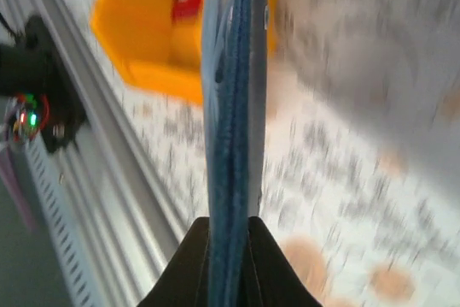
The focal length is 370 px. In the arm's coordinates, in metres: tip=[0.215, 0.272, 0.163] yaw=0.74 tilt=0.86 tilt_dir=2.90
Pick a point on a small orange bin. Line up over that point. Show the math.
Small orange bin: at (153, 46)
Where the gripper would land: (375, 213)
Error right in the picture ≈ -0.162 m
Error up in the picture ≈ 0.132 m
Picture right, in the arm's axes = (cos(yaw), sin(yaw)) = (cos(0.74), sin(0.74)) = (0.738, 0.674)
Picture up, in the arm's axes = (-sin(yaw), cos(yaw)) = (-0.674, 0.738)
Move = error right · picture right + error up · picture up = -0.162 · (0.738, 0.674) + 0.132 · (-0.674, 0.738) = (-0.209, -0.012) m
Target = tip + move = (0.215, 0.272) + (-0.209, -0.012) = (0.006, 0.260) m
Length of the move = √((-0.209)² + (-0.012)²) = 0.209 m
Already lined up (within 0.02 m)? 0.209 ≥ 0.02, so no
